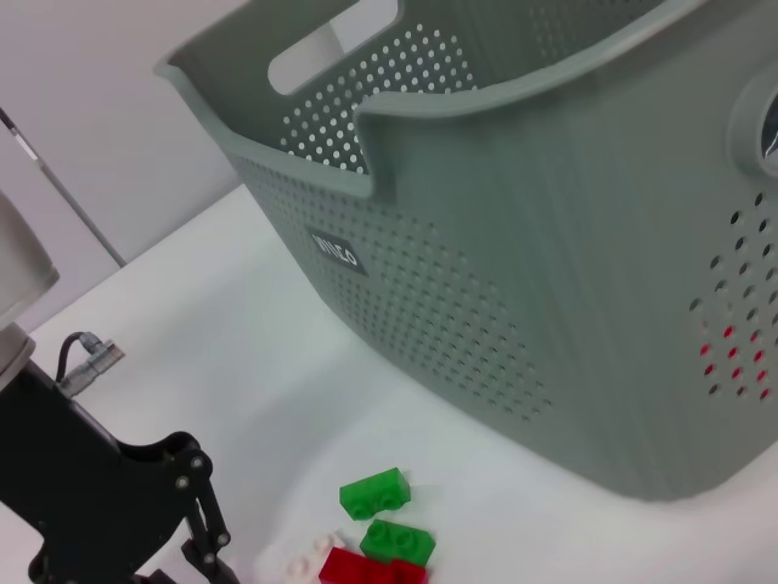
longest extent of the block at (375, 493) (centimeters): 3
range to the block at (375, 493) (centimeters): 36
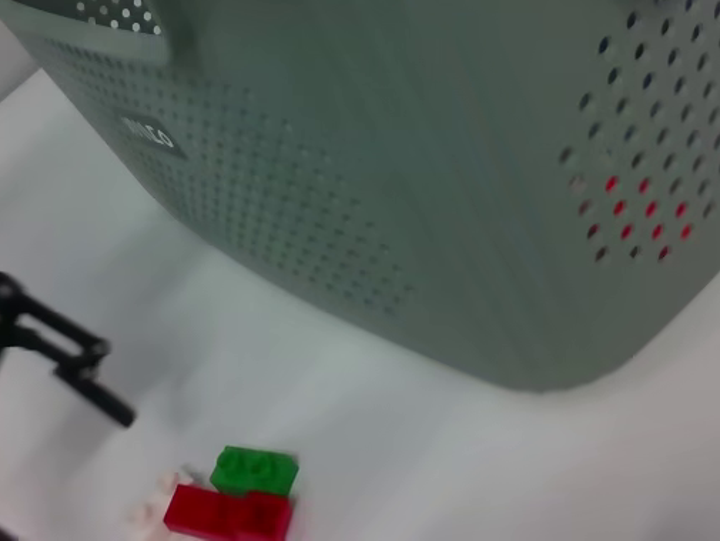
range to the storage bin at (384, 143) (centimeters): 22
